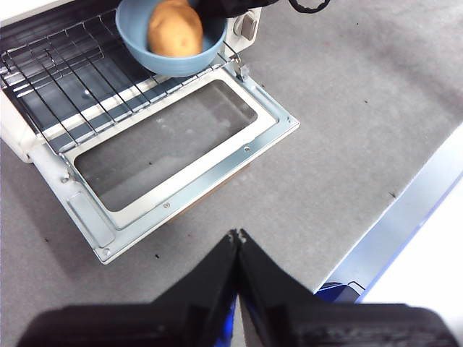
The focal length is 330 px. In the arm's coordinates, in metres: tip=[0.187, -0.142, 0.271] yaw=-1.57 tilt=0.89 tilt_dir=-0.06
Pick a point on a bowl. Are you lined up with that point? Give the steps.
Bowl: pixel (170, 63)
Going straight down, the gripper lands at: (218, 327)
Error right in the image: about -0.061 m
Error up in the image: about 0.236 m
Image right, in the arm's axes = (cos(yaw), sin(yaw)) = (cos(-1.57), sin(-1.57)) = (0.001, -1.000)
Image up, in the arm's axes = (-sin(yaw), cos(yaw)) = (1.000, 0.001)
Move = error right * image right + error up * image up = -0.061 * (0.001, -1.000) + 0.236 * (1.000, 0.001) = (0.236, 0.061) m
Goal = tip + move = (0.187, -0.142) + (0.236, 0.061) = (0.423, -0.081) m
Distance to move = sqrt(0.236^2 + 0.061^2) = 0.244 m
Lined up (within 0.02 m)? 0.244 >= 0.02, so no
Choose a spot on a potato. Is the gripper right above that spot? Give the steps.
Potato: pixel (176, 31)
Going straight down, the gripper lands at: (218, 327)
Error right in the image: about -0.057 m
Error up in the image: about 0.267 m
Image right, in the arm's axes = (cos(yaw), sin(yaw)) = (cos(-1.57), sin(-1.57)) = (0.001, -1.000)
Image up, in the arm's axes = (-sin(yaw), cos(yaw)) = (1.000, 0.001)
Move = error right * image right + error up * image up = -0.057 * (0.001, -1.000) + 0.267 * (1.000, 0.001) = (0.267, 0.057) m
Goal = tip + move = (0.187, -0.142) + (0.267, 0.057) = (0.454, -0.085) m
Distance to move = sqrt(0.267^2 + 0.057^2) = 0.273 m
Lined up (within 0.02 m)? 0.273 >= 0.02, so no
